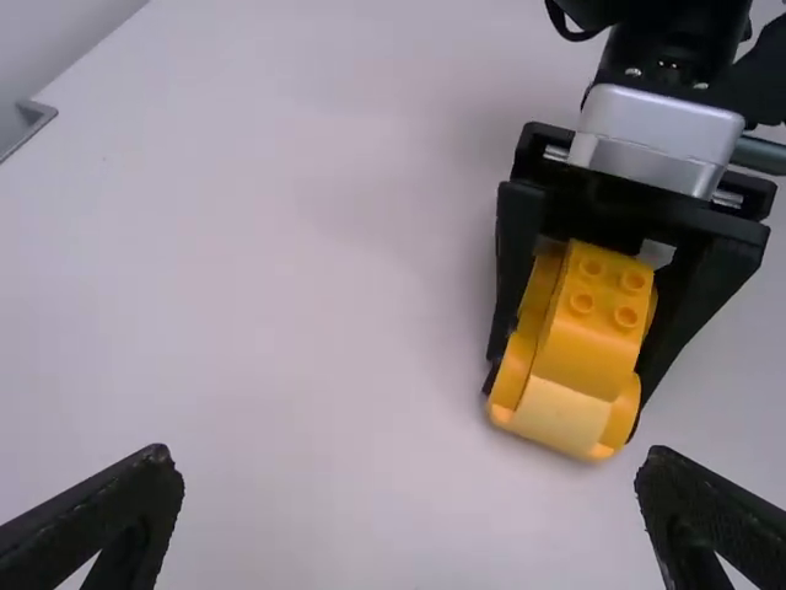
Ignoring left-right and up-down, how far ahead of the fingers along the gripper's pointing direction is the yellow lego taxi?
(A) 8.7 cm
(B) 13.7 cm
(A) 8.7 cm
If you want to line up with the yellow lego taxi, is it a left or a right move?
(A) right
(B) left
(A) right
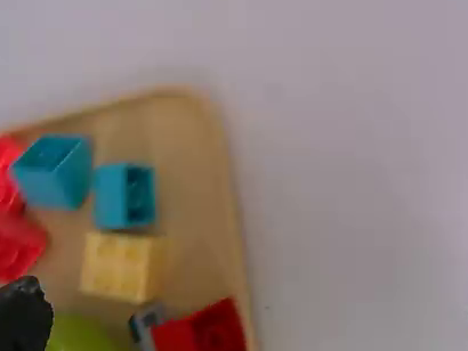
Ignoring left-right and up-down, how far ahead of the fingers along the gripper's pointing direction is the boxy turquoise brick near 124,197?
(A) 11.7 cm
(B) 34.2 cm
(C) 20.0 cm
(A) 11.7 cm
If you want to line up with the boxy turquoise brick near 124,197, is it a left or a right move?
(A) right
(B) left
(B) left
